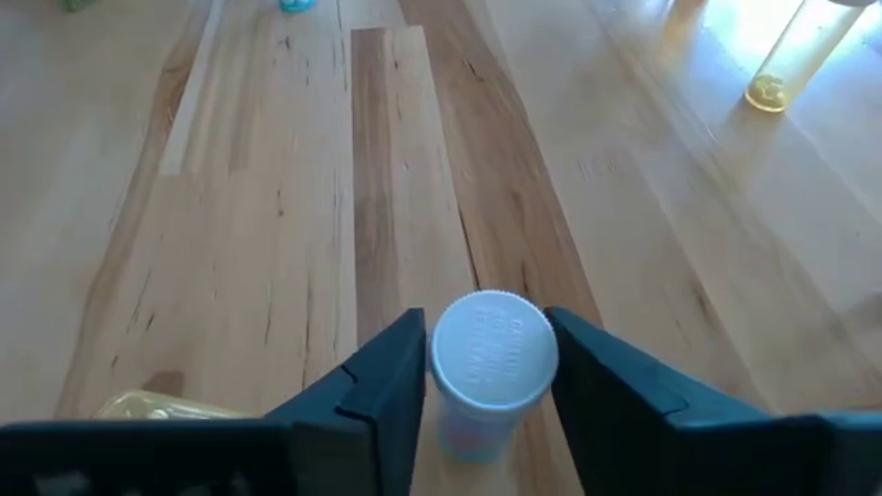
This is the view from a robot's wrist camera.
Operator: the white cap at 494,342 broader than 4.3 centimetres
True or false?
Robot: False.
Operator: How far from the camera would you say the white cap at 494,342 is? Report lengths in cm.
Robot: The white cap at 494,342 sits about 9.1 centimetres away.
